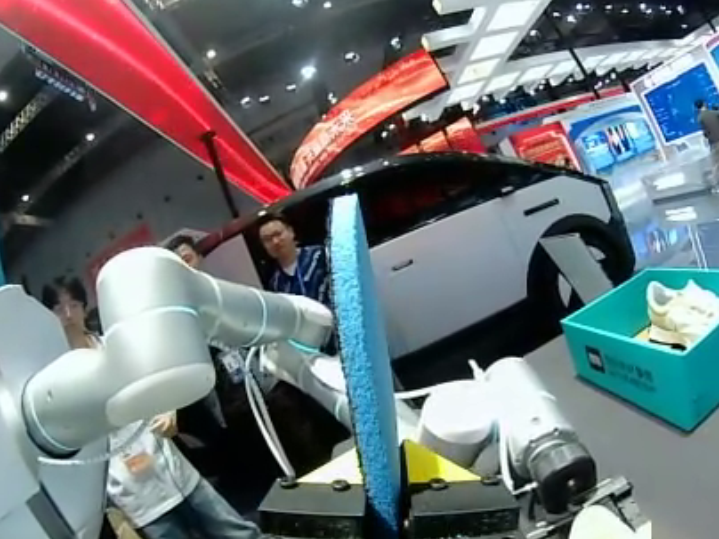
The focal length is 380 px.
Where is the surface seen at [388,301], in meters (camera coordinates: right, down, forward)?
(0.210, 0.229, 2.708)

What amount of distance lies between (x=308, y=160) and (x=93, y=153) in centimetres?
414.3

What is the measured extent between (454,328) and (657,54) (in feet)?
27.911

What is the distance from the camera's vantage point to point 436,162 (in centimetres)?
278.7

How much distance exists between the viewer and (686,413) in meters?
0.363

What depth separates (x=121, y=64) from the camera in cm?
401.7

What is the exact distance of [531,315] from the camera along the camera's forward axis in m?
2.729

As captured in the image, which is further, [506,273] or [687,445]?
[506,273]

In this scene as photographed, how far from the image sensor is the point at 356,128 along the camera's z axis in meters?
6.104

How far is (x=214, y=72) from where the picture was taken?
17.415 feet

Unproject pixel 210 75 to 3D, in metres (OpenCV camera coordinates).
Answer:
(-2.494, -3.254, 5.346)

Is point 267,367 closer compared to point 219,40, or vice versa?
point 267,367

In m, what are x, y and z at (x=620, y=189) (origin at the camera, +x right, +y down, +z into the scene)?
(4.276, -1.457, 5.106)

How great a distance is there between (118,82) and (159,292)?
5863 millimetres

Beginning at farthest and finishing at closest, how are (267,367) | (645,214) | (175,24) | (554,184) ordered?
(645,214)
(175,24)
(554,184)
(267,367)

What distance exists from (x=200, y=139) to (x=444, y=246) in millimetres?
5018

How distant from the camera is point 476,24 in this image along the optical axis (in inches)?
221.10

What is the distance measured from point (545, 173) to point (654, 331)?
2453mm

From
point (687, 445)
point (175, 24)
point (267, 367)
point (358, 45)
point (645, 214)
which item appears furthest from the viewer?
point (358, 45)

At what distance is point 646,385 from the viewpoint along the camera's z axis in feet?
1.491

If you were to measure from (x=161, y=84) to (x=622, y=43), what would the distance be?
29.197 ft

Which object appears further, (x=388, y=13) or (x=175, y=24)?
(x=388, y=13)

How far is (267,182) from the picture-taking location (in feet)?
21.364
